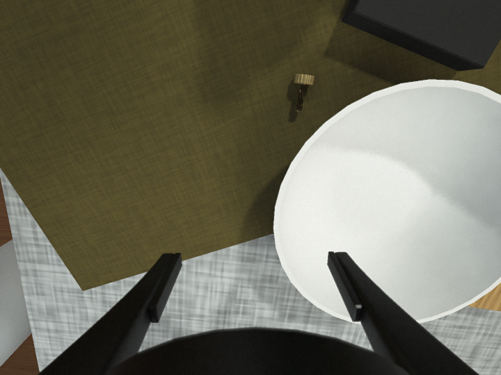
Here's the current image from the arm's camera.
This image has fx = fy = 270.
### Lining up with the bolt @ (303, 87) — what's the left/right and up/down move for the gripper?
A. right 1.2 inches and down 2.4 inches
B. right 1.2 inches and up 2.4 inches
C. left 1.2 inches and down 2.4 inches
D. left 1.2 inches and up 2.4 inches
B.

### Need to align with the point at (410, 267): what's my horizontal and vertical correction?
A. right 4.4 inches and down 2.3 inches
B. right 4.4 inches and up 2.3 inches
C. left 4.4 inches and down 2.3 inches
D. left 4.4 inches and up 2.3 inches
A.

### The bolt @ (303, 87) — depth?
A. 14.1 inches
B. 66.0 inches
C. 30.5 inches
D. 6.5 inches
D.

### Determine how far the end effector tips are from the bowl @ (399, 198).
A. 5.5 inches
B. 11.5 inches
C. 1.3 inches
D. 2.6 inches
A.

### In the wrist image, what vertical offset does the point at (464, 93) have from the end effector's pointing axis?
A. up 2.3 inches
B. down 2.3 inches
A.

